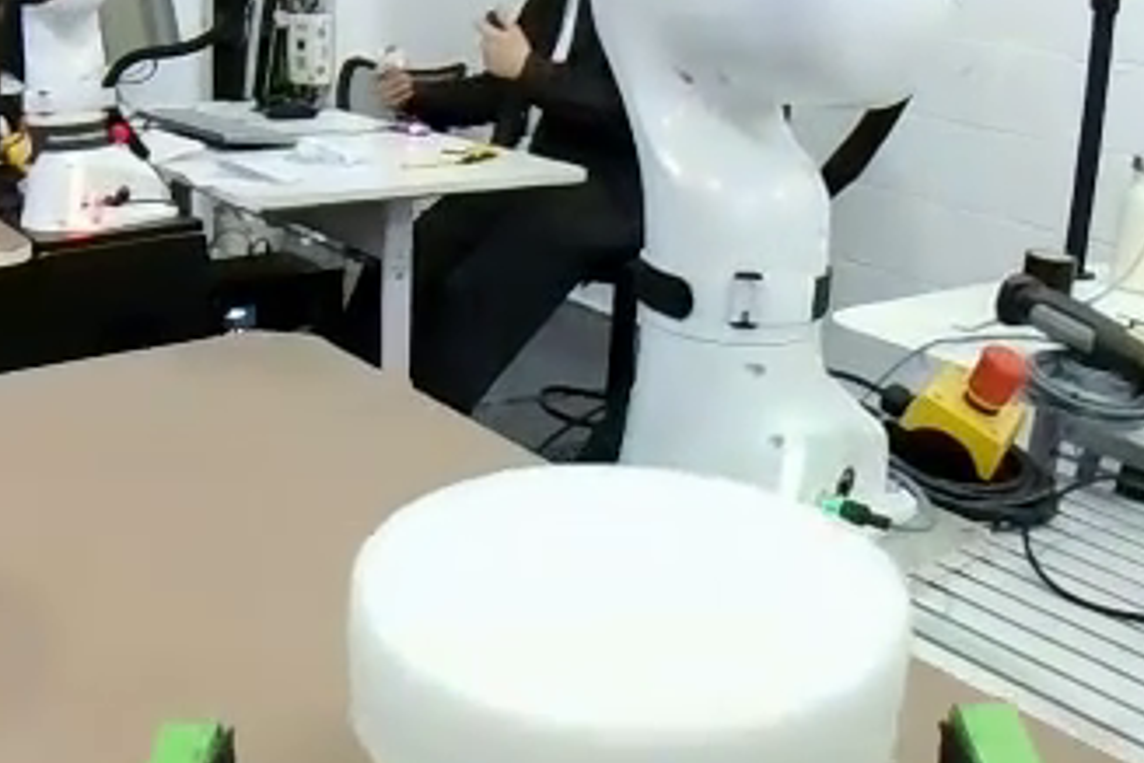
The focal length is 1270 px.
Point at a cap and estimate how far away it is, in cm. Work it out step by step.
Location: (631, 642)
Opposite edges: (353, 661), (897, 691)
Apparent span = √((897 - 353)² + (691 - 661)²) = 545 px
True span ≈ 4.5 cm
Depth = focal length × true span / apparent span = 1270 × 4.5 / 545 = 10.5 cm
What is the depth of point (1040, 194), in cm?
271.4
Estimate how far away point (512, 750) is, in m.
0.09
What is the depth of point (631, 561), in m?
0.11
